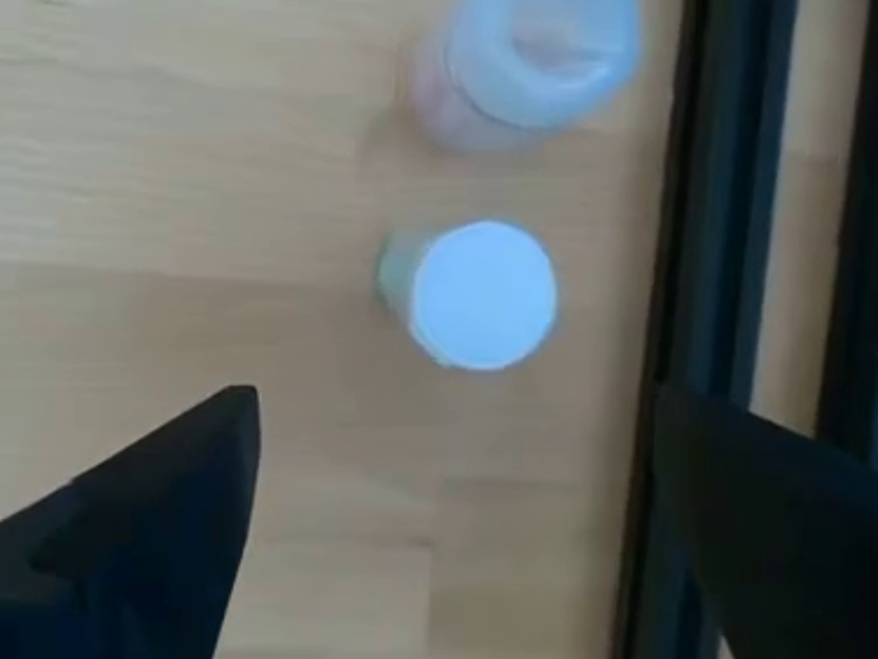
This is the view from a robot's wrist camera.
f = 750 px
Would you mind estimating how wide the white cap is? A rough figure will do.

roughly 1 inch

Out of the white cap and the black frame rail, which is closer in?

The closer one is the white cap.

How far is the white cap at (479, 295) away from the pinkish bottle at (528, 45)? A rough figure will do.

Best guess: 2 inches.

